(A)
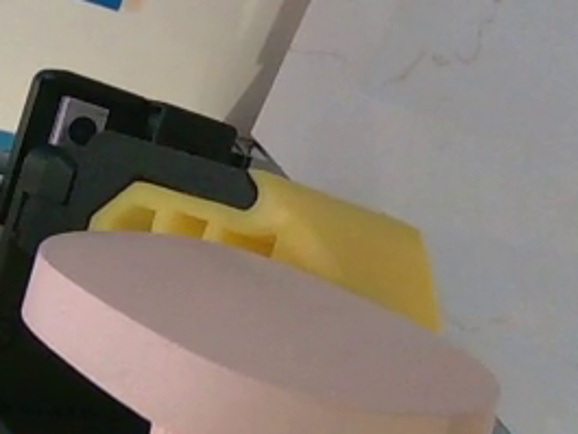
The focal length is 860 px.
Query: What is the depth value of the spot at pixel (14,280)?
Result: roughly 16.6 centimeters
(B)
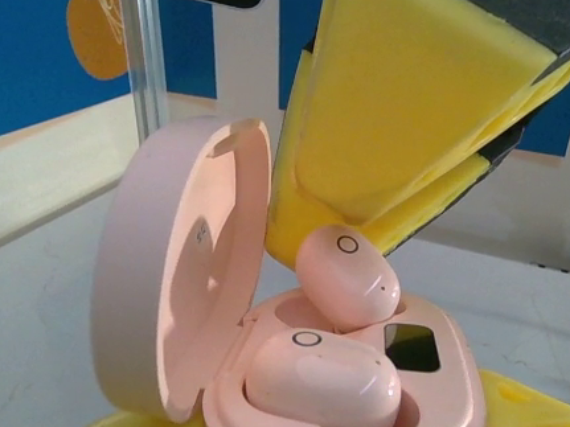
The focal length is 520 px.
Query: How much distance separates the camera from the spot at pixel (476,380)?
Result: roughly 7.3 centimeters
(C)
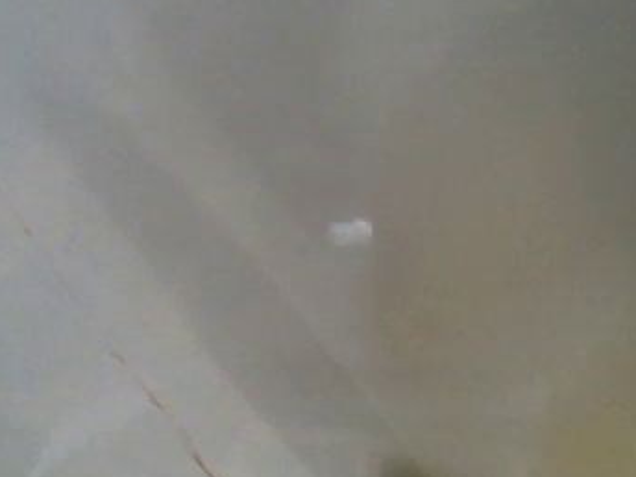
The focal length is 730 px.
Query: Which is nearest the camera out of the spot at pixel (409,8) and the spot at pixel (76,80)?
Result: the spot at pixel (409,8)
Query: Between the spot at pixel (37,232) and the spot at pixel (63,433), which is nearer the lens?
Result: the spot at pixel (37,232)
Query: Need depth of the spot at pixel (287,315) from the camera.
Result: roughly 9.8 centimeters
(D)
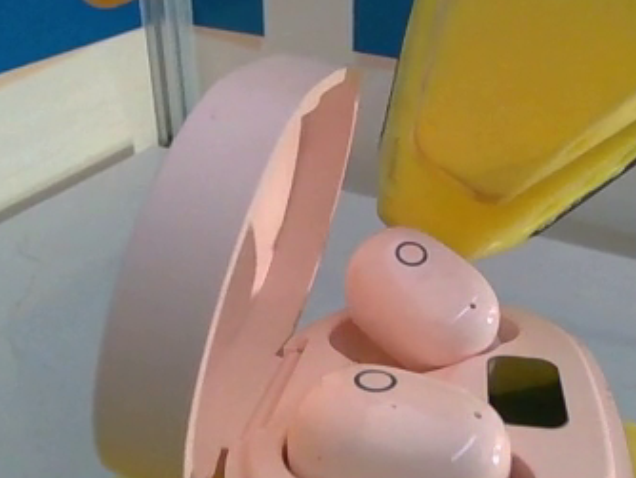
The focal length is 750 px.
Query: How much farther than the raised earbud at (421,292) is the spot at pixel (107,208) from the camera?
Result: roughly 67.9 centimeters
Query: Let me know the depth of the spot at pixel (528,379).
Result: roughly 8.3 centimeters
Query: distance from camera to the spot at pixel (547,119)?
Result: roughly 8.6 centimeters
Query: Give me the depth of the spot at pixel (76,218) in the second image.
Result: roughly 76.0 centimeters
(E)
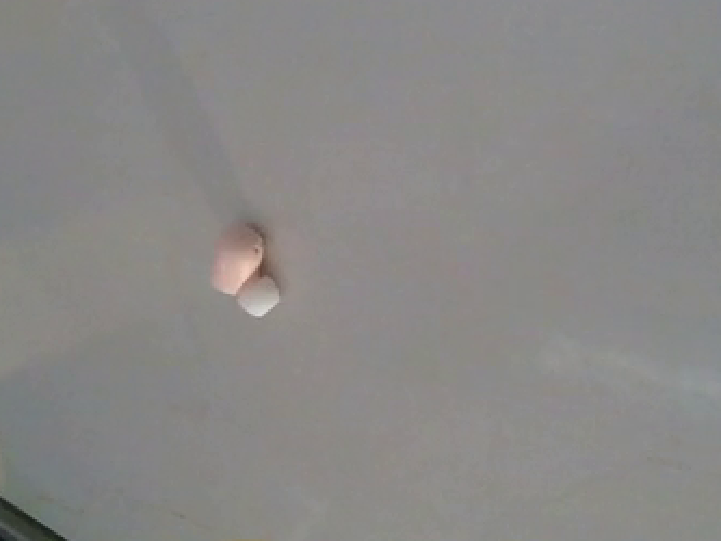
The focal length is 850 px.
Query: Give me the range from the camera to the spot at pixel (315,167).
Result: roughly 22.8 centimeters
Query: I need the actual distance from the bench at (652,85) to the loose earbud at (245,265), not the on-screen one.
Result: roughly 12.5 centimeters
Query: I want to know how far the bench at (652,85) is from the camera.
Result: roughly 16.3 centimeters
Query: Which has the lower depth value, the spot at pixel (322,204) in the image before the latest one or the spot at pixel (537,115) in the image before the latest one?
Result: the spot at pixel (537,115) in the image before the latest one
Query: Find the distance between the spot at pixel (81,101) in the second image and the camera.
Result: roughly 79.0 centimeters
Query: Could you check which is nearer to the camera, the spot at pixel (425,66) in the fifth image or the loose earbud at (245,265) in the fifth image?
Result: the spot at pixel (425,66) in the fifth image
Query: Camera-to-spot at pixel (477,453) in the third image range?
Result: roughly 9.4 centimeters
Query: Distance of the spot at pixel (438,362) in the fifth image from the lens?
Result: roughly 22.0 centimeters
